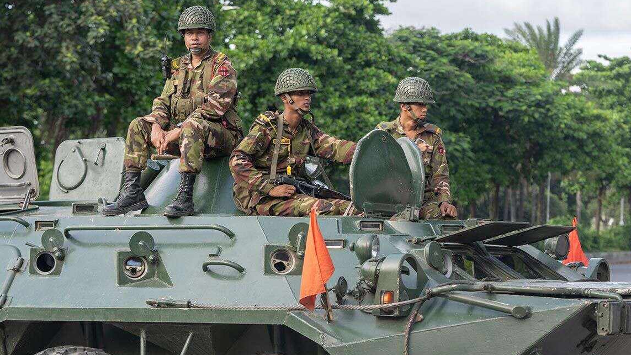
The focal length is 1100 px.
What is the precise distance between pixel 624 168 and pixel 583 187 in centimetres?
478

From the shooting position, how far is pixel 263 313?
6.93 m

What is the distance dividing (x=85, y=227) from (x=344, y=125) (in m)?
14.2

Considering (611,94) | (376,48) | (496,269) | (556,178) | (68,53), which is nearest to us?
(496,269)

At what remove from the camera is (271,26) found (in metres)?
21.6

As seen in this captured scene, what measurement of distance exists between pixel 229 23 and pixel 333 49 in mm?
2169

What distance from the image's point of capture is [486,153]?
31196 mm

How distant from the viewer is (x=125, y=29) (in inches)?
686

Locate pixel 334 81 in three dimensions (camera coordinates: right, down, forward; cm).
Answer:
(39, -195, 2242)

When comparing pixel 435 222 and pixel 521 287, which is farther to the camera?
pixel 435 222

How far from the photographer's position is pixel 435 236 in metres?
7.69

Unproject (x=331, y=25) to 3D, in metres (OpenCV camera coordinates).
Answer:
(0.32, -3.06, 22.19)

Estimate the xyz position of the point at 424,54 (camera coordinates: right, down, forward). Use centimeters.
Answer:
(268, -302, 2714)

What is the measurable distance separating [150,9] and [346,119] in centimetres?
564

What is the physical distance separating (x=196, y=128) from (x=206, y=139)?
0.48 feet

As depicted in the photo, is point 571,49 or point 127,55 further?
point 571,49

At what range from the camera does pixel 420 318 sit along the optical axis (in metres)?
6.75

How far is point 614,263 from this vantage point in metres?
37.4

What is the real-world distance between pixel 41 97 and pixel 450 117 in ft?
41.2

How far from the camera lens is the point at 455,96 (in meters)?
27.2

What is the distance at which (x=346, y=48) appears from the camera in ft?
74.4

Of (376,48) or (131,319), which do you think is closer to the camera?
(131,319)

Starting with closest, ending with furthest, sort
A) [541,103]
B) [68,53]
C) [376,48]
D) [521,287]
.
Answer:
1. [521,287]
2. [68,53]
3. [376,48]
4. [541,103]
